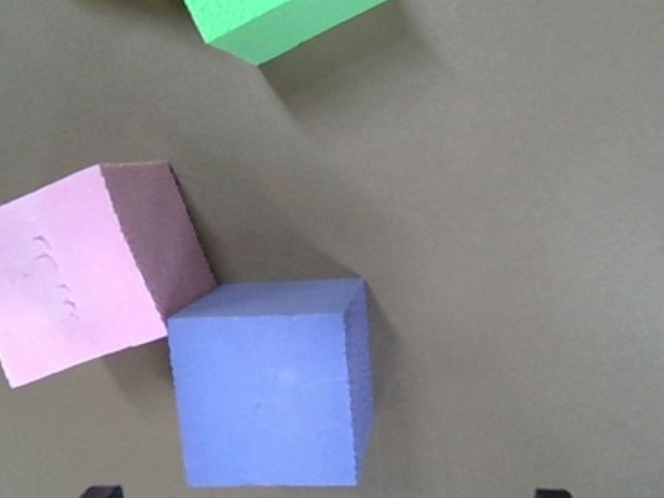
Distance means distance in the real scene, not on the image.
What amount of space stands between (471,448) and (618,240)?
104mm

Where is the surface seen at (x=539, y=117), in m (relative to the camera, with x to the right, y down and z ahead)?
(0.080, -0.050, 0.263)

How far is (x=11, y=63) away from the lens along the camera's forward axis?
0.962 feet

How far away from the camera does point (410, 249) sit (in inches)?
10.95

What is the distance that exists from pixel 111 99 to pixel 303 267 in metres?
0.10

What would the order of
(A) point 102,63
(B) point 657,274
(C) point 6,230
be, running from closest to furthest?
(C) point 6,230 → (B) point 657,274 → (A) point 102,63

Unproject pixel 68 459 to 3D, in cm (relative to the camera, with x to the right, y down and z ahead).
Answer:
(-11.8, 9.4, 31.5)

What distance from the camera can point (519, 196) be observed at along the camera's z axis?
26.8 centimetres

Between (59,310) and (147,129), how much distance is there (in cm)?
8.7

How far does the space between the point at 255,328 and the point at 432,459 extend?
0.358 feet

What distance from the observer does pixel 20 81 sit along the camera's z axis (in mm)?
294

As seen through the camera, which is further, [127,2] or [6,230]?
[127,2]

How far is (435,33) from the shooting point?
0.870 feet

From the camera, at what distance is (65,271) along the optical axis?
9.33 inches

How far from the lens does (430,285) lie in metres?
0.28

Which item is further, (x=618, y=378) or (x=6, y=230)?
(x=618, y=378)

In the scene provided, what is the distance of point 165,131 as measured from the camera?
28.7 cm
